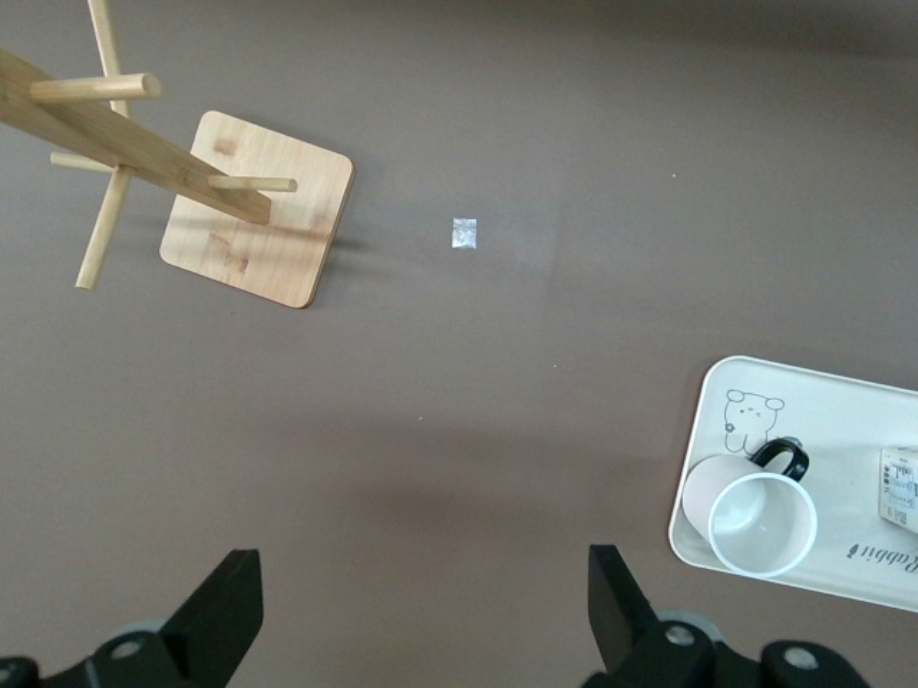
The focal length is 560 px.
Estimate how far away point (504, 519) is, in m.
0.575
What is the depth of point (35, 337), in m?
0.578
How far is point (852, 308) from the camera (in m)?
0.550
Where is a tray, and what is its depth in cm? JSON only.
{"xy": [842, 419], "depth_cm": 55.7}
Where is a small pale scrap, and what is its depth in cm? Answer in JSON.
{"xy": [464, 225], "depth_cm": 55.7}
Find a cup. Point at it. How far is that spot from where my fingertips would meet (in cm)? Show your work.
Where the fingertips would meet: at (428, 560), depth ≈ 16.4 cm
Cup: at (753, 515), depth ≈ 56.8 cm
Forward = object depth - fingertip depth = 56.8 - 16.4 = 40.4 cm
Right of the fingertips ≈ 30.9 cm
Down from the fingertips ≈ 10.8 cm
Total distance = sqrt(forward^2 + right^2 + down^2) = sqrt(40.4^2 + 30.9^2 + 10.8^2) = 52.0 cm
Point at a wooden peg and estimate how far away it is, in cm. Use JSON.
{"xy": [284, 185], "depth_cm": 42.0}
